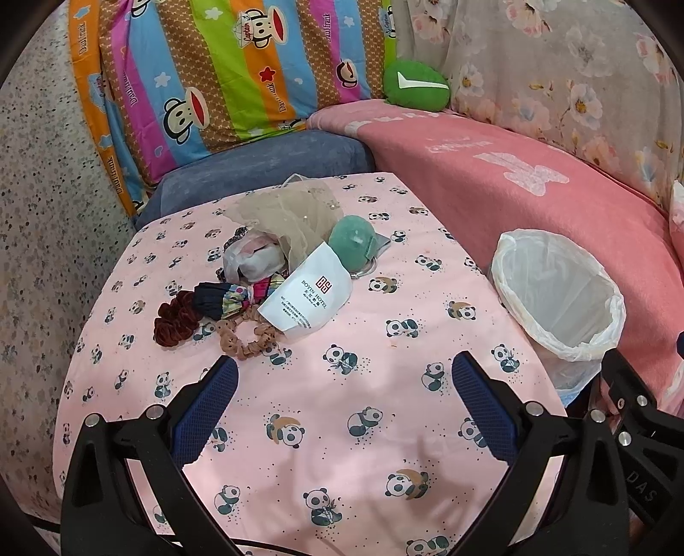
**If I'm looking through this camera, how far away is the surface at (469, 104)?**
roughly 97.9cm

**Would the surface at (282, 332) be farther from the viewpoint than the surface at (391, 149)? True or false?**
false

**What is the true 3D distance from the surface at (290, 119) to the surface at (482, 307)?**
roughly 111.1cm

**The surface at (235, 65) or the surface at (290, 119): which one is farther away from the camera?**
the surface at (290, 119)

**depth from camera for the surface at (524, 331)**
roughly 25.5cm

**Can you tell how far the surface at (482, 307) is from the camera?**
roughly 28.5cm

